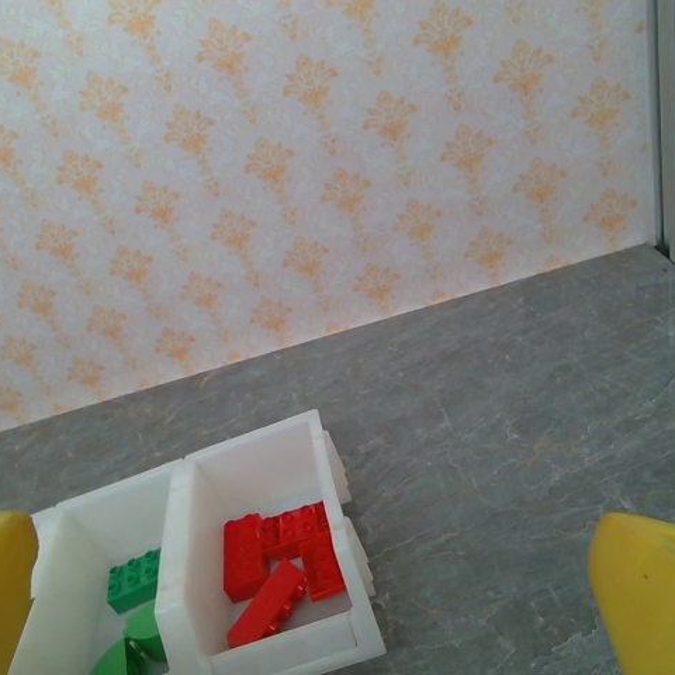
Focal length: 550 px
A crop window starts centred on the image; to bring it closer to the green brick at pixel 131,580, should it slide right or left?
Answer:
left
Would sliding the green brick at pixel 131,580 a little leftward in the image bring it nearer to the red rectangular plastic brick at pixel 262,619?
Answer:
no
